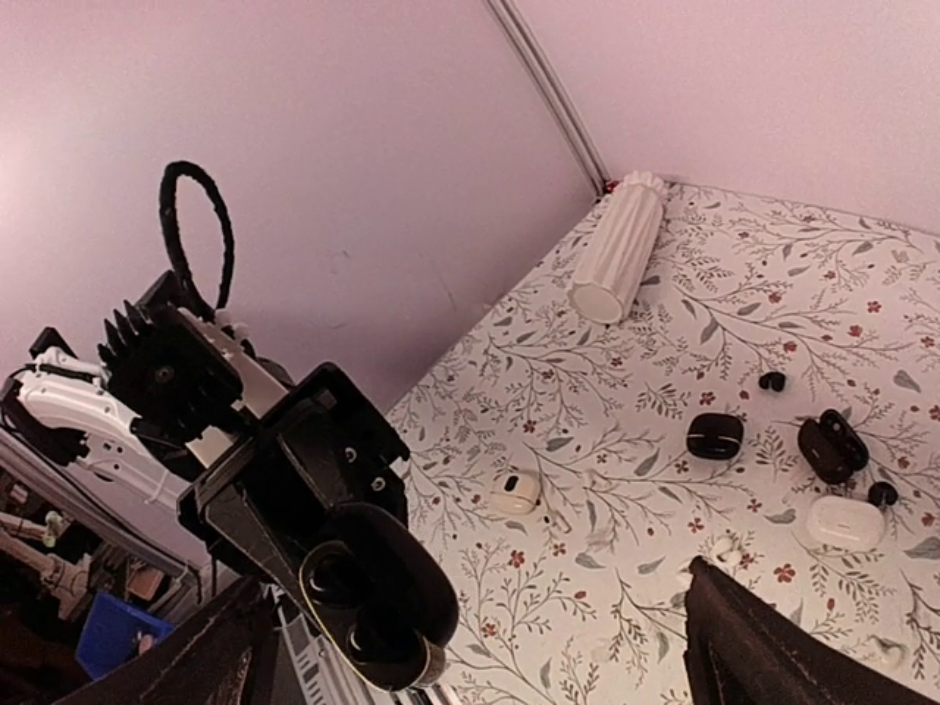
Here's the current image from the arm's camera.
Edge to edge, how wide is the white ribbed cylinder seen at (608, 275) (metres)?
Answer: About 0.079 metres.
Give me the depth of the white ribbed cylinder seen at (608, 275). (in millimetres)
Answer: 567 millimetres.
